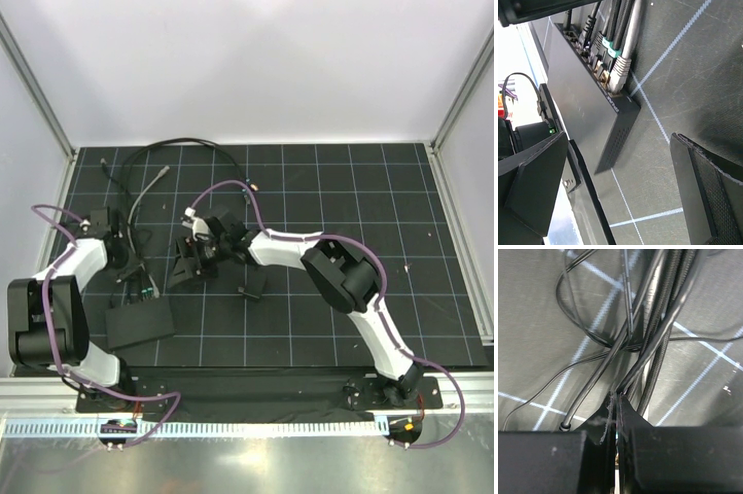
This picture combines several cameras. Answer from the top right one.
Operator: 2.7cm wide hole, the pale grey plug at (618, 72) pass or not
Robot: yep
Operator: What's the span of the pale grey plug at (618, 72) along its longest direction? I need it in cm. Tell me briefly.
Robot: Somewhere around 3.3cm.
Operator: In this picture, how far from the camera is the pale grey plug at (618, 72)? I need it in cm. Tell me briefly.
Robot: Approximately 19.1cm.
